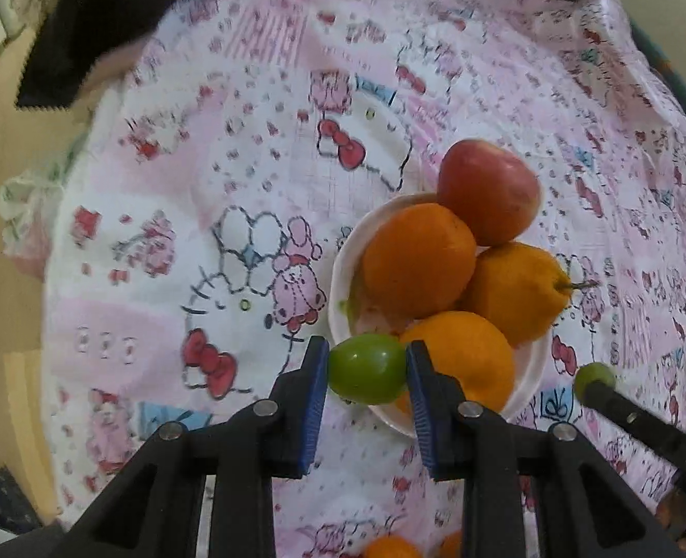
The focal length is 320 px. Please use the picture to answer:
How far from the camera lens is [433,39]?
13.63 inches

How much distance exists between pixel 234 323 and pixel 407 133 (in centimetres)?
22.9

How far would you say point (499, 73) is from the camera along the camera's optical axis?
35.7 centimetres

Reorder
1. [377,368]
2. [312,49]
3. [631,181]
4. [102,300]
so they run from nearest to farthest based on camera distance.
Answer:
[377,368] < [102,300] < [312,49] < [631,181]

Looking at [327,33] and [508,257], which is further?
[327,33]

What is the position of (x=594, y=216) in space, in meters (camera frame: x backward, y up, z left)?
(-0.311, 0.078, -0.322)

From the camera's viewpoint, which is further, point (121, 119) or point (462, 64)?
point (462, 64)

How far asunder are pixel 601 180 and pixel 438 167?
0.30 m

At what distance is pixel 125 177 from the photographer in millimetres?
209

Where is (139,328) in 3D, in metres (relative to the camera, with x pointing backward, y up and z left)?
(-0.186, -0.035, 0.141)

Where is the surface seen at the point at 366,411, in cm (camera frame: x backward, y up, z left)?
(-20.8, -9.2, -1.5)

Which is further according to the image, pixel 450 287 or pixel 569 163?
pixel 569 163

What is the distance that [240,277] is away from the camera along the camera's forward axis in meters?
0.21

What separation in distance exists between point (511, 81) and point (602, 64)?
0.33m

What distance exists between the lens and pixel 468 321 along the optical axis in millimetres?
179

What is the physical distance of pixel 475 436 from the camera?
2.50 inches

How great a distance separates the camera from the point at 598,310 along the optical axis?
0.931 ft

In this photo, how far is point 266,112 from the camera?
0.827 ft

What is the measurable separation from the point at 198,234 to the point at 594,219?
1.436ft

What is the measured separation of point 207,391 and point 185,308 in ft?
0.19

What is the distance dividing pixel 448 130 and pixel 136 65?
34.8cm

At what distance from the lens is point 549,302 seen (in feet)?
0.56

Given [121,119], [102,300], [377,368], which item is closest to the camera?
[377,368]
